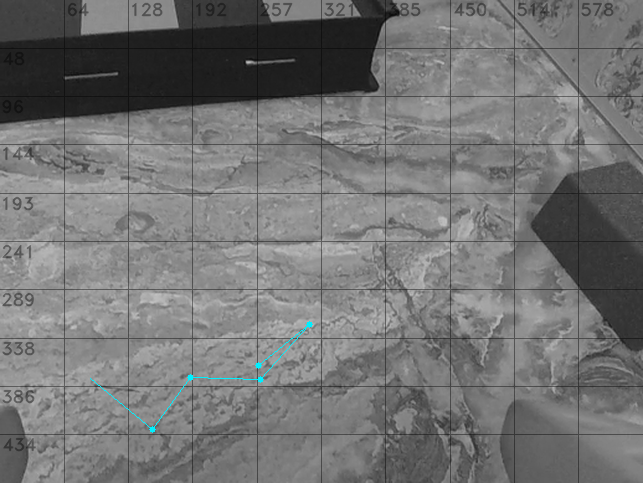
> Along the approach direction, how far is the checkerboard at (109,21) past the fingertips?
about 154 millimetres
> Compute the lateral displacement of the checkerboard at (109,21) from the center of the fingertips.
left: 63 millimetres
